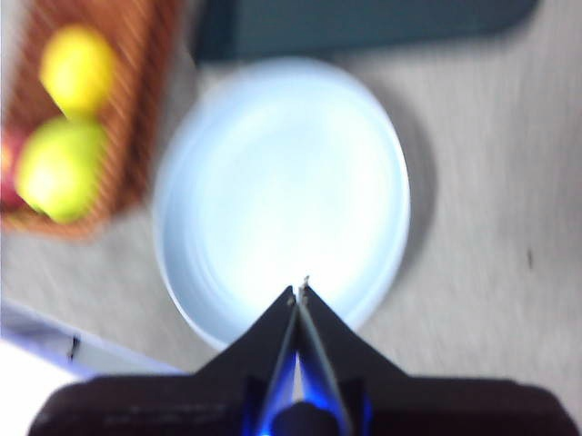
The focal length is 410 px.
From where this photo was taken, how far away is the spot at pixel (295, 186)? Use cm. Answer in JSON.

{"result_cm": 29.3}

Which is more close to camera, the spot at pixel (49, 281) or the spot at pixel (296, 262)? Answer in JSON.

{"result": "spot at pixel (296, 262)"}

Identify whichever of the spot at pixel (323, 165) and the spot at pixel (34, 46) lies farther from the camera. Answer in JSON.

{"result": "spot at pixel (34, 46)"}

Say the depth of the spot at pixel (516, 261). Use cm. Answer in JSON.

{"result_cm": 21.6}

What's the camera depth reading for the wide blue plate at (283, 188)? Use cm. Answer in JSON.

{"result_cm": 29.8}

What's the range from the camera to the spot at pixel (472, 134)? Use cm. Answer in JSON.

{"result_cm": 23.6}

